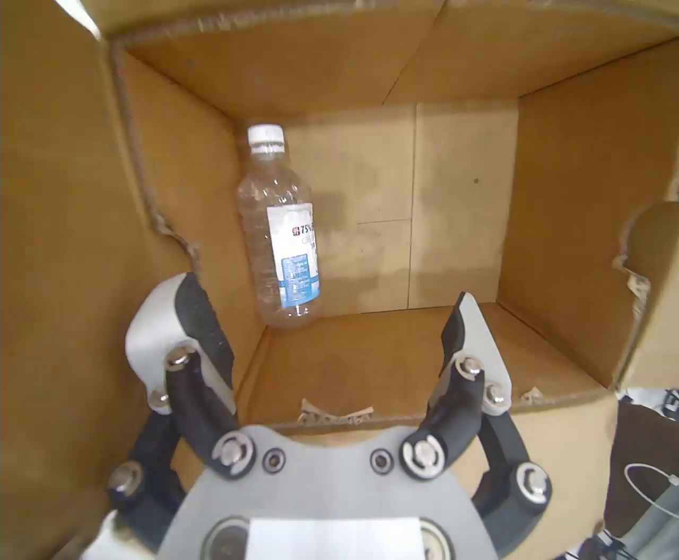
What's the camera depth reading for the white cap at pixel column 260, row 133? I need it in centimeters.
21 centimetres
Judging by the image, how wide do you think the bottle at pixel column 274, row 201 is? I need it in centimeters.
6 centimetres
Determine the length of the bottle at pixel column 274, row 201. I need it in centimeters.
19 centimetres
